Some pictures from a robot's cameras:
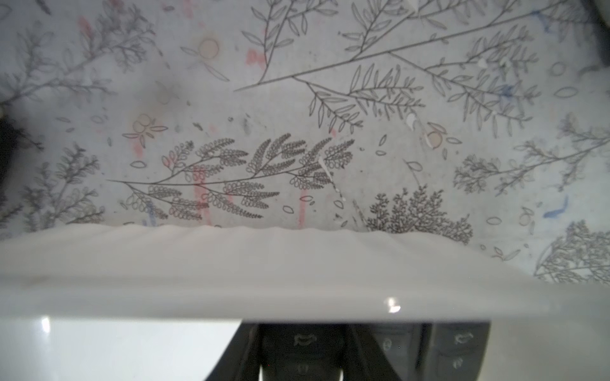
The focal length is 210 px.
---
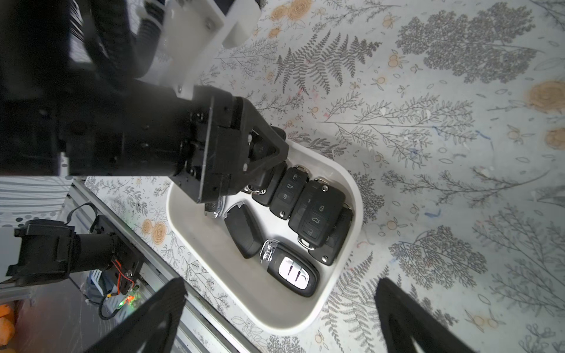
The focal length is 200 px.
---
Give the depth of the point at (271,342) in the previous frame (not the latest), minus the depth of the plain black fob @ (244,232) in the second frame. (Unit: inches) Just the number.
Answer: -8
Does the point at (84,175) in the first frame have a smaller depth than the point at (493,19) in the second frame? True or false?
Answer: true
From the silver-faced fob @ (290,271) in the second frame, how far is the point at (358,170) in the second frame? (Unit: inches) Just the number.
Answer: 6
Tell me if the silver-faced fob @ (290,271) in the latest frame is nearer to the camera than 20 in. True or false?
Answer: true
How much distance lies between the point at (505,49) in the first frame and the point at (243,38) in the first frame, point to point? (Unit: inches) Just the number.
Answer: 5
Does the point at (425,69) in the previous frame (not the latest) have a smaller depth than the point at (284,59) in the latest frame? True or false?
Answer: true
